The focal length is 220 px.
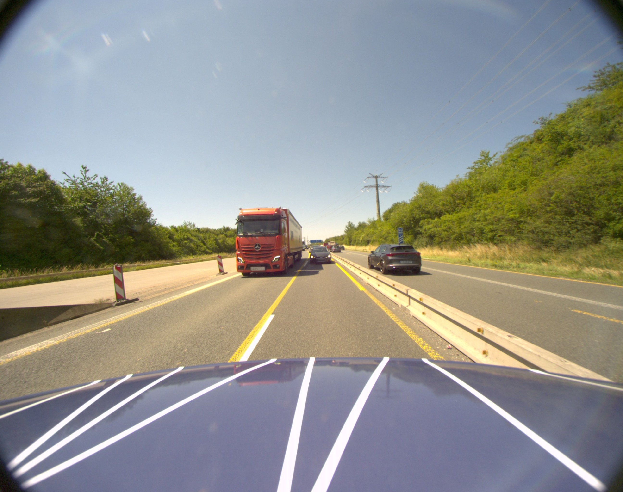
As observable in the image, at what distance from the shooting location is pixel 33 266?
22.2m

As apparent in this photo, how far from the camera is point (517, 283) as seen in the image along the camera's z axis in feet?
26.9

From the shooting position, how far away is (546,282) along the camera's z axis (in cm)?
812

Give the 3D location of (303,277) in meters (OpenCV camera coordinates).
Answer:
(-0.49, 1.53, 11.62)

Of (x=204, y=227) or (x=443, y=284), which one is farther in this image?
(x=204, y=227)

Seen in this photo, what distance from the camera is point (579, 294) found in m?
6.39

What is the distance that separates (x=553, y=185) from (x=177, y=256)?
5080cm

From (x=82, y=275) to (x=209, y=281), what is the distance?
2052cm

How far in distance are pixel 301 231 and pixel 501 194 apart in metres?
18.6

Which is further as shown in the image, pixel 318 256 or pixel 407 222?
pixel 407 222

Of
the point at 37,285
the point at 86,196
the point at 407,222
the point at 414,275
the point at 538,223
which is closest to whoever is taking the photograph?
the point at 414,275

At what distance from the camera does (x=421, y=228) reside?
1102 inches

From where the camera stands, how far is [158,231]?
1542 inches

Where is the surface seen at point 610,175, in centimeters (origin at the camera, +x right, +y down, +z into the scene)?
(1363, -333, 999)

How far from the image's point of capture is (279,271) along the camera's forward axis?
11260 mm

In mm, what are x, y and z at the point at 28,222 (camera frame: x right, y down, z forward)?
(-29436, -2677, 22625)

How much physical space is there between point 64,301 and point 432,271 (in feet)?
50.4

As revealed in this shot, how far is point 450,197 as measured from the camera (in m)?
22.6

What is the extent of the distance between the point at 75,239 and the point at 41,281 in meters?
11.6

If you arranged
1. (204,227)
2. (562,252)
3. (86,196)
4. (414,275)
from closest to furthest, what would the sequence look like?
(414,275)
(562,252)
(86,196)
(204,227)

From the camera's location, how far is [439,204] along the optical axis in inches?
967

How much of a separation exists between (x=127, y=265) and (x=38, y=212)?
941 centimetres

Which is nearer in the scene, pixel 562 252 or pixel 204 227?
pixel 562 252
